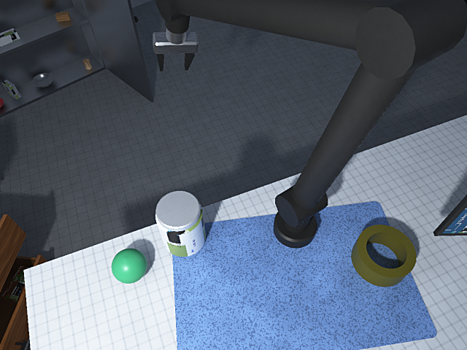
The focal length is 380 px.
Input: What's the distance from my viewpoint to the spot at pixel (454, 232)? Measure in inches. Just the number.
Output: 26.0
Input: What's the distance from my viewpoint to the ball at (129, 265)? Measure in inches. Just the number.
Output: 27.3
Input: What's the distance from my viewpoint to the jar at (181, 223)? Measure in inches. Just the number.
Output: 26.6
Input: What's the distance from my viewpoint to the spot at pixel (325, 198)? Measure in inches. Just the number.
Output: 27.4
